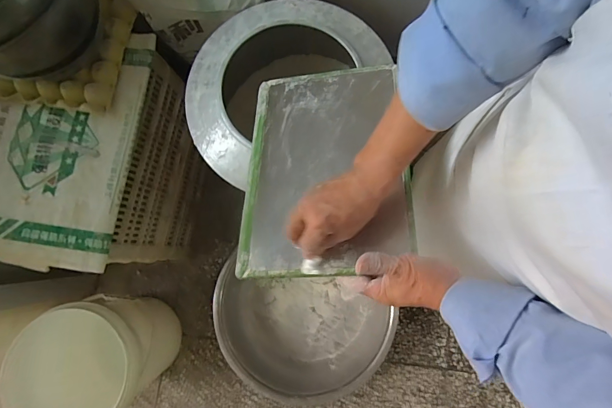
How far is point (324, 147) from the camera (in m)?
0.50
